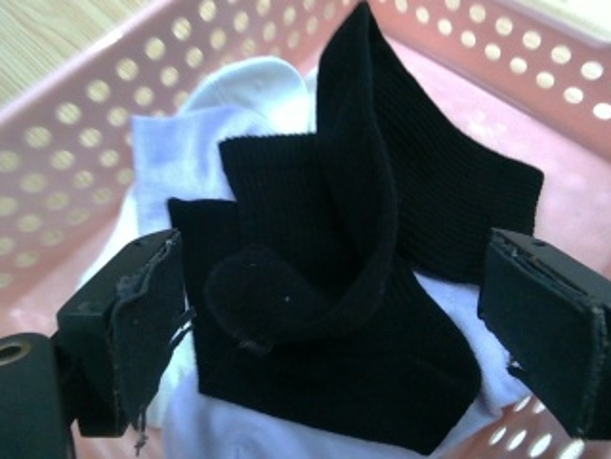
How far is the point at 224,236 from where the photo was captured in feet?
0.578

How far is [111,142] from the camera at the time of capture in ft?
0.615

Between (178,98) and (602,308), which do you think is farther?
(178,98)

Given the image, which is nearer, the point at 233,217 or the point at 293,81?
the point at 233,217

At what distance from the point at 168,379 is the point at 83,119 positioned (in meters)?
0.116

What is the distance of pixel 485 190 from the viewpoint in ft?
0.627

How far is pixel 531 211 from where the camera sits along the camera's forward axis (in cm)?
19.4

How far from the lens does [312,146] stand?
8.08 inches

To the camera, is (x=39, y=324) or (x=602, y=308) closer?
(x=602, y=308)

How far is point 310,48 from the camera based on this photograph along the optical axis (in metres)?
0.249

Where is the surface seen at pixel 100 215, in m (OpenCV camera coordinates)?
(-0.105, -0.007, 0.209)

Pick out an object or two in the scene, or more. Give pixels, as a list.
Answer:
- black sock (350, 287)

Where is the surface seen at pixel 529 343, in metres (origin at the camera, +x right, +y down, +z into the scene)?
(0.043, 0.022, 0.080)

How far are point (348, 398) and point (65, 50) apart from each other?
0.948 ft

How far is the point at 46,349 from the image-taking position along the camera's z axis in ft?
0.202

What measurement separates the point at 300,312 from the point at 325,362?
0.021 m

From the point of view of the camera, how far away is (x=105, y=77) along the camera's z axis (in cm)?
16.7

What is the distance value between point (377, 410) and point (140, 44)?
0.172 metres
